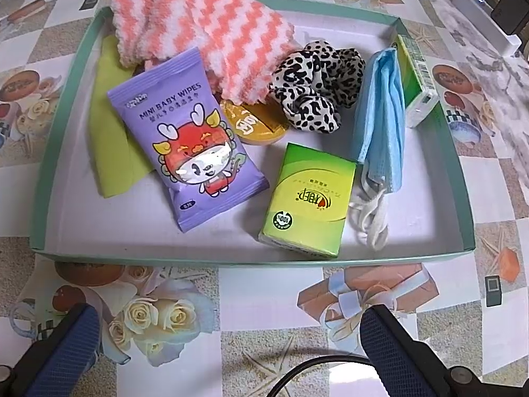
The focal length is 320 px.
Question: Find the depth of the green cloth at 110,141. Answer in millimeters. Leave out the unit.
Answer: 204

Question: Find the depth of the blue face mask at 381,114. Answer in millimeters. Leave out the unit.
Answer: 178

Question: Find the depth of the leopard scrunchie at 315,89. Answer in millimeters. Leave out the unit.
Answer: 213

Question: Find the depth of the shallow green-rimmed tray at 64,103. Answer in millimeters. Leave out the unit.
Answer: 218

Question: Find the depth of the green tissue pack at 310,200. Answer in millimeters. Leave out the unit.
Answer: 187

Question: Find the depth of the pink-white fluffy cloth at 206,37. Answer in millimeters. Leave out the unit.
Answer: 185

